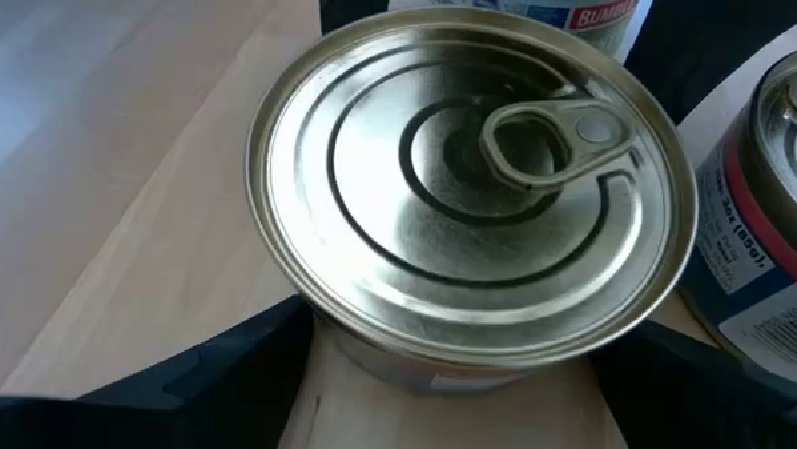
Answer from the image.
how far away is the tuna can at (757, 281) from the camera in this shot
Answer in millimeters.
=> 90
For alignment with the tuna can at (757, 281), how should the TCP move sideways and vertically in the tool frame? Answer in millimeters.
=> right by 63; up by 17
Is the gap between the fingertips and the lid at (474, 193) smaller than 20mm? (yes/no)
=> No
